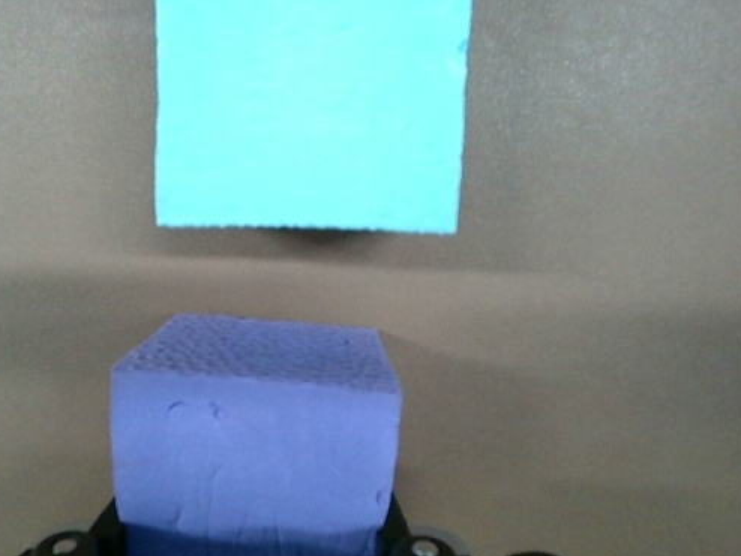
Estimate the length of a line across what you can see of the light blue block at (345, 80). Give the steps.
True size ≈ 5.7 cm
Endpoints: (156, 80), (465, 80)
Apparent size = 465 - 156 = 309 px
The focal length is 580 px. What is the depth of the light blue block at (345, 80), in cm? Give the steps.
Distance = focal length · true size / apparent size = 580 · 5.7 / 309 = 10.7 cm
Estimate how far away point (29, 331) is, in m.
0.179
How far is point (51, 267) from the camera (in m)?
0.175
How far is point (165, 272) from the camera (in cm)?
17.2
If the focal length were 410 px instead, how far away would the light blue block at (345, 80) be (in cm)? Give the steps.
Distance = focal length · true size / apparent size = 410 · 5.7 / 309 = 7.6 cm
